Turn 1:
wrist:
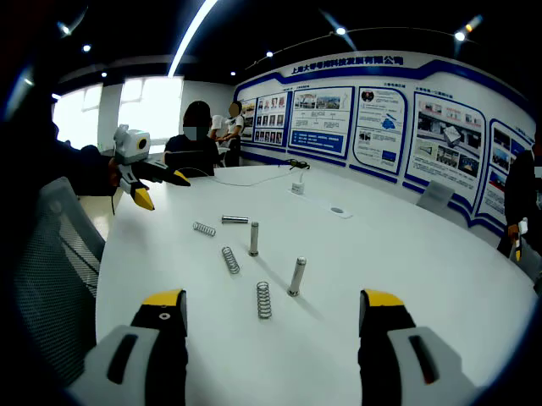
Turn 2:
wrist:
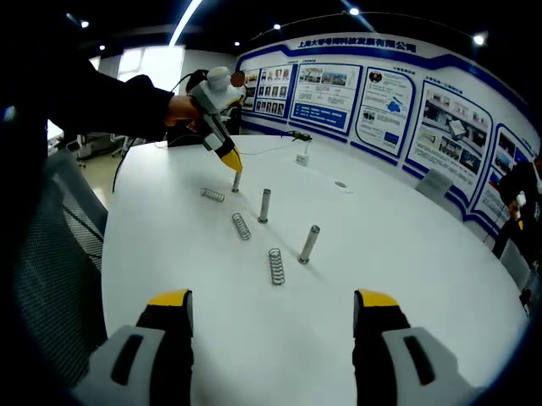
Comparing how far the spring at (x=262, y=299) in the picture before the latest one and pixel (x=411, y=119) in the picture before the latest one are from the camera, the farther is pixel (x=411, y=119) in the picture before the latest one.
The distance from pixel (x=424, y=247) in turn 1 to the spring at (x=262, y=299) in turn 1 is 0.45 m.
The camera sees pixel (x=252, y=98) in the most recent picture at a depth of 3.48 m.
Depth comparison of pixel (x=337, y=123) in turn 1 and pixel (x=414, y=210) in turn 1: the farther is pixel (x=337, y=123) in turn 1.
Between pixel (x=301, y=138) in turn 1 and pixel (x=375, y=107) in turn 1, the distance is 1.35 m.
